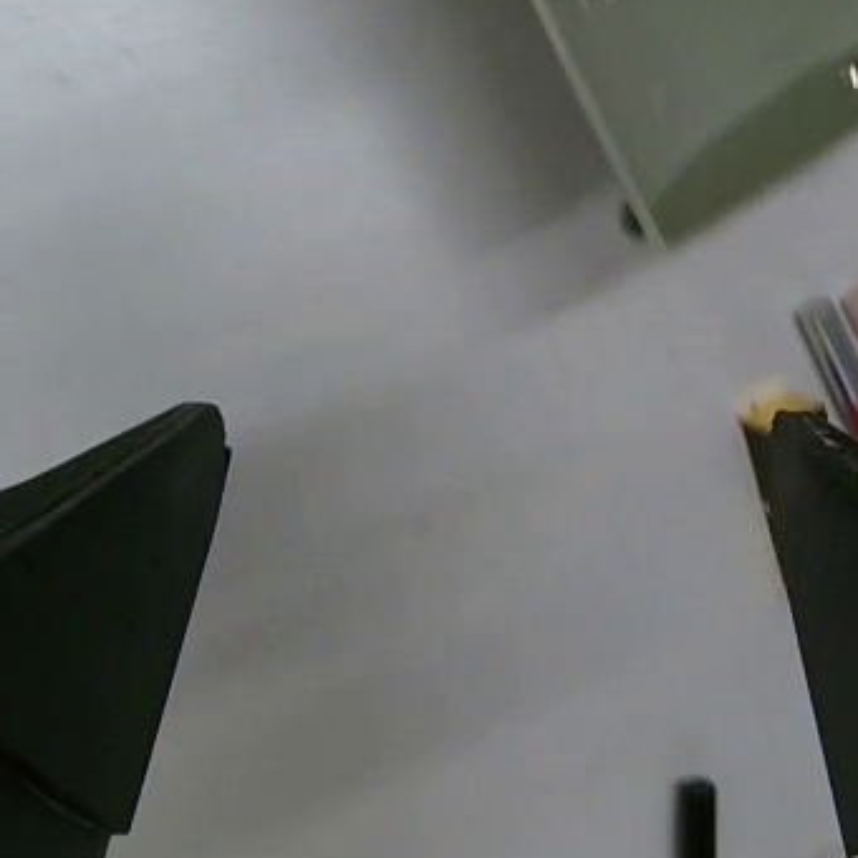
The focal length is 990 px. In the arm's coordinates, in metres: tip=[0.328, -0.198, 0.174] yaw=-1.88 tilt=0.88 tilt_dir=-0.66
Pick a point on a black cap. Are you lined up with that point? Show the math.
Black cap: at (692, 796)
Going straight down, the gripper lands at: (304, 339)
Offset right in the picture ~ 0.137 m
Offset up in the picture ~ -0.172 m
Picture right, in the arm's axes = (cos(yaw), sin(yaw)) = (cos(-1.88), sin(-1.88)) = (-0.304, -0.953)
Picture up, in the arm's axes = (-sin(yaw), cos(yaw)) = (0.953, -0.304)
Move = offset right * picture right + offset up * picture up = 0.137 * (-0.304, -0.953) + (-0.172) * (0.953, -0.304) = (-0.206, -0.078) m
New position = tip + move = (0.328, -0.198) + (-0.206, -0.078) = (0.122, -0.276) m
Distance to move = sqrt((-0.206)**2 + (-0.078)**2) = 0.220 m
Lined up (within 0.02 m)? 0.220 >= 0.02, so no
